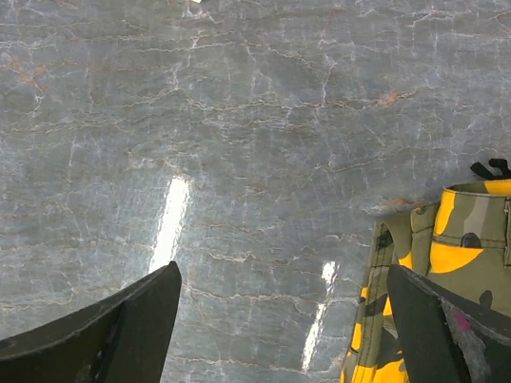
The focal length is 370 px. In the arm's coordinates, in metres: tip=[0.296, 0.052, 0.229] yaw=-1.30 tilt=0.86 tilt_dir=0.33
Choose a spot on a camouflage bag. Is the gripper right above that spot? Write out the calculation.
Camouflage bag: pixel (505, 243)
Where the gripper would land: (299, 241)
Offset right in the image ~ 0.174 m
Offset up in the image ~ -0.001 m
Image right, in the arm's axes = (cos(yaw), sin(yaw)) = (cos(-1.30), sin(-1.30)) = (0.267, -0.964)
Image up, in the arm's axes = (-sin(yaw), cos(yaw)) = (0.964, 0.267)
Move = offset right * image right + offset up * image up = 0.174 * (0.267, -0.964) + (-0.001) * (0.964, 0.267) = (0.045, -0.168) m
Target = tip + move = (0.296, 0.052) + (0.045, -0.168) = (0.341, -0.116) m
Distance to move = sqrt(0.045**2 + (-0.168)**2) = 0.174 m
Lined up (within 0.02 m)? 0.174 >= 0.02, so no
